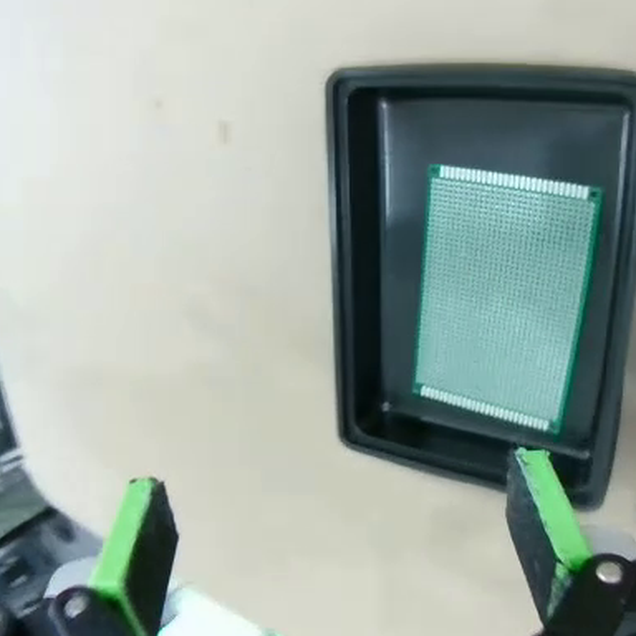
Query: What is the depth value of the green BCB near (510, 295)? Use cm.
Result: 27.2cm.
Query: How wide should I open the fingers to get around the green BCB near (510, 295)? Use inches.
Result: 3.1in.
